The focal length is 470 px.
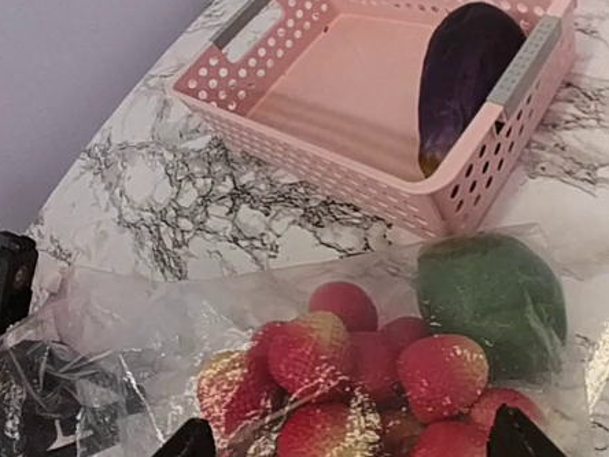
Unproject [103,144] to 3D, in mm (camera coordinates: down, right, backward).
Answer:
(-111, -277, -603)

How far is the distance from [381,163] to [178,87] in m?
0.196

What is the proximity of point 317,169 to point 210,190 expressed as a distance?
155 millimetres

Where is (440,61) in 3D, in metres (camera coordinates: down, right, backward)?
(-0.108, 0.087, -0.283)

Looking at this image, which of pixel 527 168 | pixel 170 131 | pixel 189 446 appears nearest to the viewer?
pixel 189 446

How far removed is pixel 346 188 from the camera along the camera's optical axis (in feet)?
1.019

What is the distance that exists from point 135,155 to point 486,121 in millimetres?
436

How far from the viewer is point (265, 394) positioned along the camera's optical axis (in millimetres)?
183

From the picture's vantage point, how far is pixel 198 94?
1.369 ft

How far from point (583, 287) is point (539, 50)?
0.135 meters

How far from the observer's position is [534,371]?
0.189 m

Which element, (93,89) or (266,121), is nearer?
(266,121)

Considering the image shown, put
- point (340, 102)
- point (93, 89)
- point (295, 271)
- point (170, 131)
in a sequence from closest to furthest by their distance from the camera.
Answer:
point (295, 271)
point (340, 102)
point (170, 131)
point (93, 89)

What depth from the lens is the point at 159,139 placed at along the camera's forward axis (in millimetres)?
529

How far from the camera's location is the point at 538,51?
0.737ft

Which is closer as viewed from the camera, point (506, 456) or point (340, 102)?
point (506, 456)

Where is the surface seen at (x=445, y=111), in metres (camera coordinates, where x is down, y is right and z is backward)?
(-0.071, 0.085, -0.274)

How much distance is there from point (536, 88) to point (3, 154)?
2.297ft

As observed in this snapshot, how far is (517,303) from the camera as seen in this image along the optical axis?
0.195 m

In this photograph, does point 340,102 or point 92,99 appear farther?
point 92,99

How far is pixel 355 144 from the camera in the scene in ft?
1.207

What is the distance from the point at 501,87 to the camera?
224mm

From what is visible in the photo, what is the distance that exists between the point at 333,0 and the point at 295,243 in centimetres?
28.2
